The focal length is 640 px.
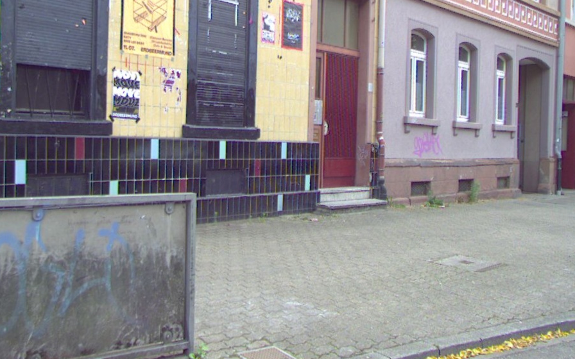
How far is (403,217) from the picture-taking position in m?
10.9

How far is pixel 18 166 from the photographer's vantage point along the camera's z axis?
651 cm

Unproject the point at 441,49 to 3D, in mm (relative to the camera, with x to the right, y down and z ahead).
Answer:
(3227, -2698, 14099)

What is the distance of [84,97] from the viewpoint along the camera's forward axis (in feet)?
24.3

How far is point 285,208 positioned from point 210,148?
1842 mm

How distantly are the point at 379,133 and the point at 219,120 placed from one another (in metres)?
4.19

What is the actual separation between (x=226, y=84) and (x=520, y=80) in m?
11.0

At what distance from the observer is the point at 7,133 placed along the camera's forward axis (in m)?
6.35

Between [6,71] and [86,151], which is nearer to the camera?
[6,71]

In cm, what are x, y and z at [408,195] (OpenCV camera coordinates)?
(235, 29, 1317)

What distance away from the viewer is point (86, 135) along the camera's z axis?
7.16 metres

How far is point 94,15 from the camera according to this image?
23.9 ft

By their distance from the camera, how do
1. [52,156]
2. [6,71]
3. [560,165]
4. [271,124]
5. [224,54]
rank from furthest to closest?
1. [560,165]
2. [271,124]
3. [224,54]
4. [52,156]
5. [6,71]

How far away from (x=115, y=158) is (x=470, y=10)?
10220mm

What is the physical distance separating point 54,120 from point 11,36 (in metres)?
0.98

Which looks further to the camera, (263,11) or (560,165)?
(560,165)

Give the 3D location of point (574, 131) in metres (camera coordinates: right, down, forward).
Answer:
(9.34, -1.58, 22.64)

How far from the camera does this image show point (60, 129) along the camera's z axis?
691 cm

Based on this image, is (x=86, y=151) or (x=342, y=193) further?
(x=342, y=193)

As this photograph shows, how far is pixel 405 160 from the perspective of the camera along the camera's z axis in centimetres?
1303

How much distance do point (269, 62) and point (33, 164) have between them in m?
4.27

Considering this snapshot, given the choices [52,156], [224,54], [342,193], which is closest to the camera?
[52,156]

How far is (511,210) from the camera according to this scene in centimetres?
1340
